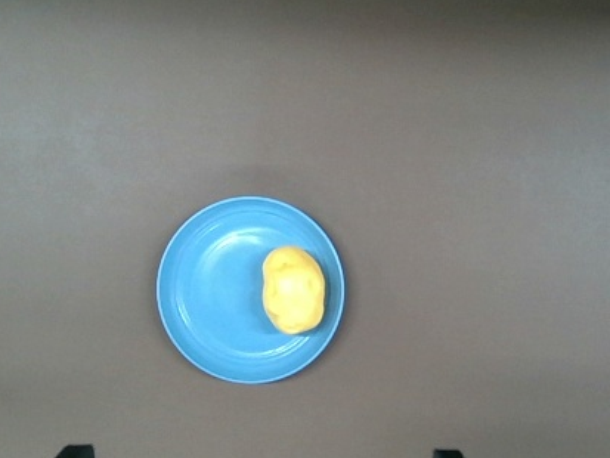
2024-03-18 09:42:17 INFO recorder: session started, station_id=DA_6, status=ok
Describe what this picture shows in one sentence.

A yellow, lumpy, potato-like object sits on a round blue plate on a plain brownish-grey surface, with dark gripper tips just visible at the bottom edge.

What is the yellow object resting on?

A blue plate

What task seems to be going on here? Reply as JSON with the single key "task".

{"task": "picking up an object from a dish or placing it there"}

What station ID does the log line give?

DA_6

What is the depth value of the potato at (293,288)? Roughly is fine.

21 inches.

